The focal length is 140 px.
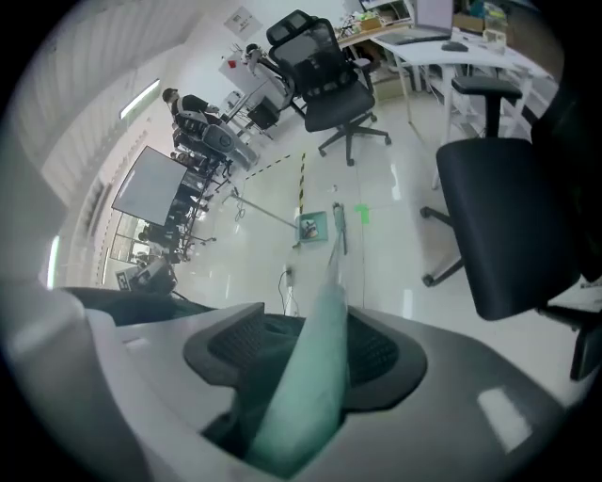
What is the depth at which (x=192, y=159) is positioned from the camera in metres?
2.756

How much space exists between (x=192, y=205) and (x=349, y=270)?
3.977 m

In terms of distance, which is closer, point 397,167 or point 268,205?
point 397,167

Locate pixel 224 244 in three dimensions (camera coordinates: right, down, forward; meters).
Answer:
(-1.171, 0.096, 1.968)

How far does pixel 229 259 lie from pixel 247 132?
8.864ft

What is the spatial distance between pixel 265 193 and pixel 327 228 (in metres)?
1.017

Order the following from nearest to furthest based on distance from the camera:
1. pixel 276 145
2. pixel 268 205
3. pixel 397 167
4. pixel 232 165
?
pixel 397 167 < pixel 268 205 < pixel 276 145 < pixel 232 165

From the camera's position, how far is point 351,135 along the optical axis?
1024 millimetres

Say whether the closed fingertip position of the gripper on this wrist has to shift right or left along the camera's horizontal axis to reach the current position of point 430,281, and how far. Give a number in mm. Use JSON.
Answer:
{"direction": "right", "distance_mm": 650}

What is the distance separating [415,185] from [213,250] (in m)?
2.688

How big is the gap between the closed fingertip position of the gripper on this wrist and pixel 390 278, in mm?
829

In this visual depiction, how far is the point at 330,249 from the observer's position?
1.001 meters

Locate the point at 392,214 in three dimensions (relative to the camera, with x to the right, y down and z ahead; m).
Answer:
(0.574, -0.151, 0.813)

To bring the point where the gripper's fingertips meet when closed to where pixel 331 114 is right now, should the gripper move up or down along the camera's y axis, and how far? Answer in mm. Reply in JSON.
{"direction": "up", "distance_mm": 852}

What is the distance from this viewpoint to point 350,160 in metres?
1.042

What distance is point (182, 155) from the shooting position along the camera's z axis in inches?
99.19

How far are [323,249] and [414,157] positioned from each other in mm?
964

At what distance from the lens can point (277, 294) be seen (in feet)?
3.800

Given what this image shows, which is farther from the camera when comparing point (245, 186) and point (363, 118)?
point (245, 186)

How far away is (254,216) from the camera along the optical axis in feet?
5.499

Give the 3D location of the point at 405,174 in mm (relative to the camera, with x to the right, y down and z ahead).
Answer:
(713, -438, 810)

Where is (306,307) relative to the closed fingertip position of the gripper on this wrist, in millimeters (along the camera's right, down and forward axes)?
(32, 453, 868)

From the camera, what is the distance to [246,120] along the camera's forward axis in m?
2.874

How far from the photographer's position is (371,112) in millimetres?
1006

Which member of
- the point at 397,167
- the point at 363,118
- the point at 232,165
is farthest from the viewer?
the point at 232,165

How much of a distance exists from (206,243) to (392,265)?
2.957 metres

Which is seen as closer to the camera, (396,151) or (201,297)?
(396,151)
